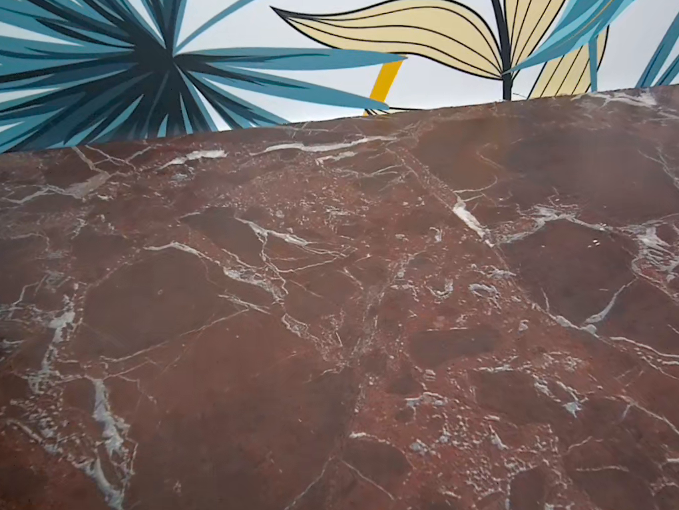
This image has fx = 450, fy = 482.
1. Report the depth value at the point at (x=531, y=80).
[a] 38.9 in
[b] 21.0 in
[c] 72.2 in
b
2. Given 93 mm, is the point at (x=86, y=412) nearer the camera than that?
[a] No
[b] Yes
a
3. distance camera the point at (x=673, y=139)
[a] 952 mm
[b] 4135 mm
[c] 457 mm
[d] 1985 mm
c
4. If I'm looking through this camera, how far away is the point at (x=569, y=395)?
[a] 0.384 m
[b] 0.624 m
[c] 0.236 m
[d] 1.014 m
c
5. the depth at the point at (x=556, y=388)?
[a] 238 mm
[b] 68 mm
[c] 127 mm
a
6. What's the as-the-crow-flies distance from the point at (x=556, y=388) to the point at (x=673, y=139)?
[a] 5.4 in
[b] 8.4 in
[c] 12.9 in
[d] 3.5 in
c
